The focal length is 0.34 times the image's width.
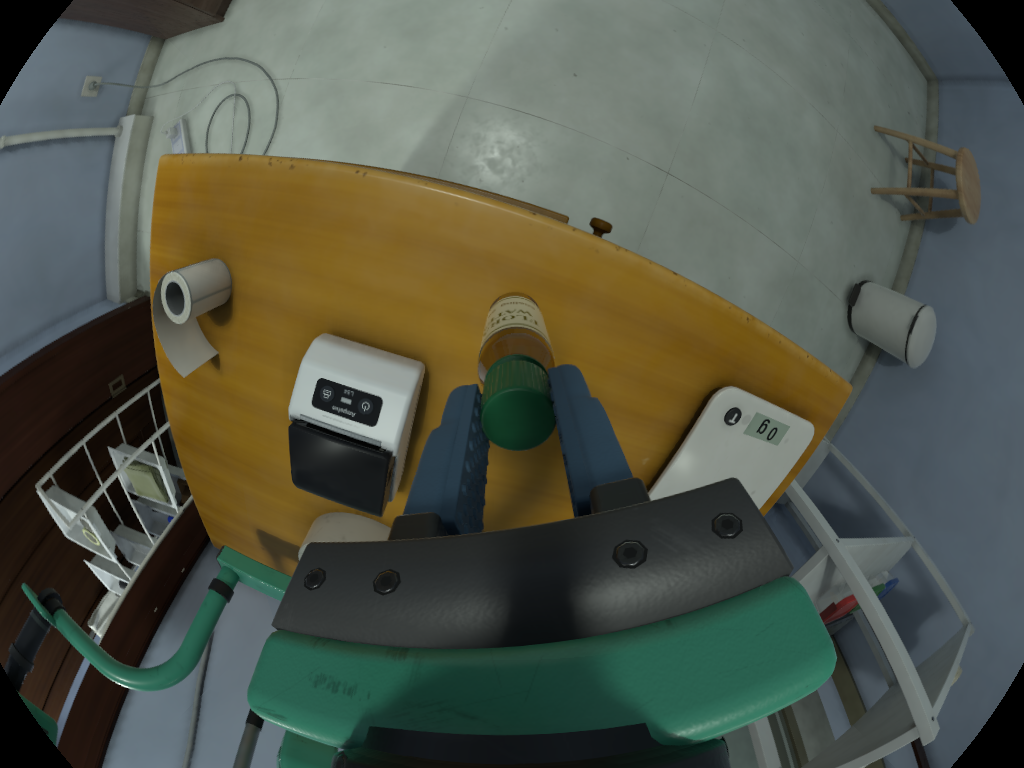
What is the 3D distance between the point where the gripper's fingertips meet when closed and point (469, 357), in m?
0.143

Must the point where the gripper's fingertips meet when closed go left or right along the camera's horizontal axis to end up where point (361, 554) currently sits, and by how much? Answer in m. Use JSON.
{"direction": "left", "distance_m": 0.027}

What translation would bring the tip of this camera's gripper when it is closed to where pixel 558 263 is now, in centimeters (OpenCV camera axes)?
(2.9, -8.6, 10.6)

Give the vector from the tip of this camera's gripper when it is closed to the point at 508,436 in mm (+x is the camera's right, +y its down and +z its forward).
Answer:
(-3, 12, -12)

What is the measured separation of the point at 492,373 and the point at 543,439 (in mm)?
28

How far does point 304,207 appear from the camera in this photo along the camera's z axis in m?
0.202

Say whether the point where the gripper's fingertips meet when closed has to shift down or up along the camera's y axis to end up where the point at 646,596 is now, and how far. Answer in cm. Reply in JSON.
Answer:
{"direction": "down", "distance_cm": 2.1}

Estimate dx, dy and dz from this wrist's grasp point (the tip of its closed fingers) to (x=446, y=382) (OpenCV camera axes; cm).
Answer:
(-5.2, -0.6, 14.6)

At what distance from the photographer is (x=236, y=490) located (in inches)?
13.24

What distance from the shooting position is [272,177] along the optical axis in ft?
0.618

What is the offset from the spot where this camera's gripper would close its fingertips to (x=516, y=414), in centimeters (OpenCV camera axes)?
(-0.1, 0.4, -1.6)

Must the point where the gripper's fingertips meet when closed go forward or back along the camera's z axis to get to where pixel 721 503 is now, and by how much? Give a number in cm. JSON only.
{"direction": "back", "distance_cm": 7.8}

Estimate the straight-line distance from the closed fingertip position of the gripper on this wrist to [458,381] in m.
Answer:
0.152

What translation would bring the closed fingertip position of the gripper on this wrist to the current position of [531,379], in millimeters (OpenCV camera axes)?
(4, -6, -14)

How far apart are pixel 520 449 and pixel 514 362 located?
1.13 inches

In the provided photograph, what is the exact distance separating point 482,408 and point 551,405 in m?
0.021

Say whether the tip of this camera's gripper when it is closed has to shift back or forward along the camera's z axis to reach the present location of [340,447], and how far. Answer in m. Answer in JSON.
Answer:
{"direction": "forward", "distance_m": 0.094}

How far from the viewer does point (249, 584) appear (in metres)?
0.291

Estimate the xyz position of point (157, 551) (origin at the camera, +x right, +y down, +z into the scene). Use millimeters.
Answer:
(-620, 293, 336)

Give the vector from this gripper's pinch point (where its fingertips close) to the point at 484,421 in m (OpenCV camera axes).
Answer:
(-0.010, 0.007, -0.015)
